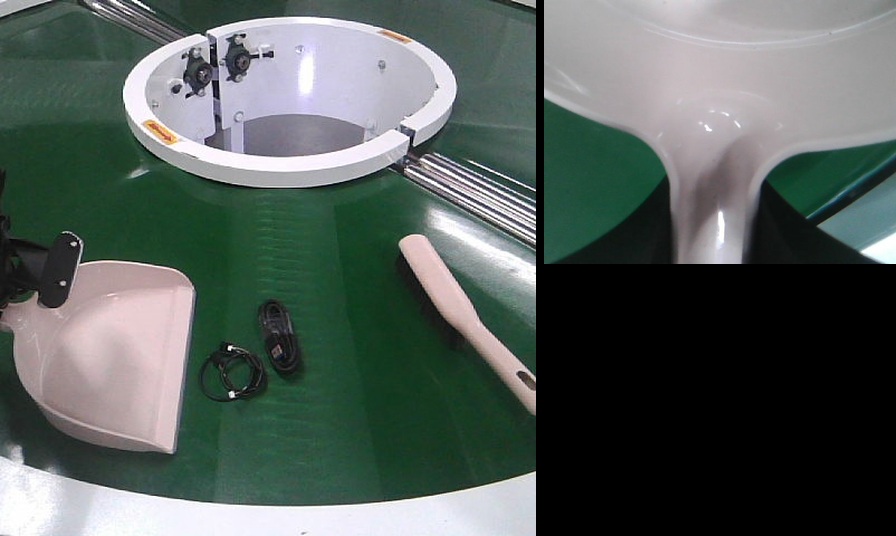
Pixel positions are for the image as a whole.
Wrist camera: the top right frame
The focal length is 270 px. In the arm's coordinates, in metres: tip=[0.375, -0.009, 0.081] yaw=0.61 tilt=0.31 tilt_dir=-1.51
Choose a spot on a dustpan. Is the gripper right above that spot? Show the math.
Dustpan: pixel (710, 221)
Going straight down, the gripper lands at: (713, 187)
Offset right in the image ≈ 0.001 m
Offset up in the image ≈ 0.007 m (measured in the arm's xy plane; from this camera angle, the point appears below the landing spot)
Image right, in the arm's axes = (cos(yaw), sin(yaw)) = (cos(0.61), sin(0.61)) = (0.820, 0.573)
Image up, in the arm's axes = (-sin(yaw), cos(yaw)) = (-0.573, 0.820)
Move = offset right × image right + offset up × image up = 0.001 × (0.820, 0.573) + 0.007 × (-0.573, 0.820) = (-0.003, 0.006) m
Target = tip + move = (0.375, -0.009) + (-0.003, 0.006) = (0.372, -0.003) m
Distance to move = √((-0.003)² + 0.006²) = 0.007 m
Lined up (within 0.02 m)? 0.007 < 0.02, so yes
